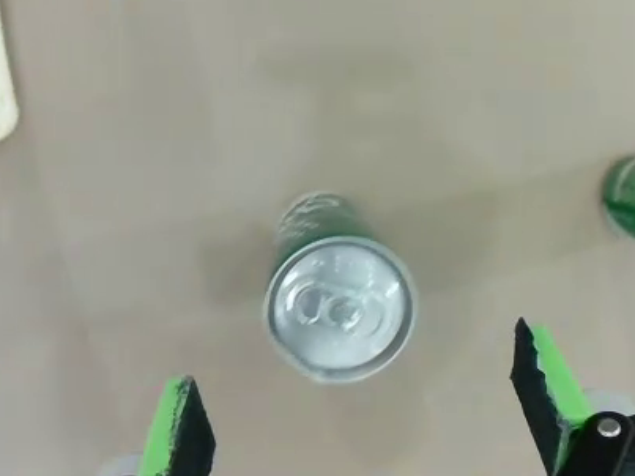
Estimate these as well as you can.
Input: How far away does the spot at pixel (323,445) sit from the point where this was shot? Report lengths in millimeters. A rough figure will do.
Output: 348
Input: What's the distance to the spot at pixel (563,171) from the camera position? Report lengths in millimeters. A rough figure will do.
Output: 322
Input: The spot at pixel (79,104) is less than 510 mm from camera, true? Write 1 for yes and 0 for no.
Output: 1
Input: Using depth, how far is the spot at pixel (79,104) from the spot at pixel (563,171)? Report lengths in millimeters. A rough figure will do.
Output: 287
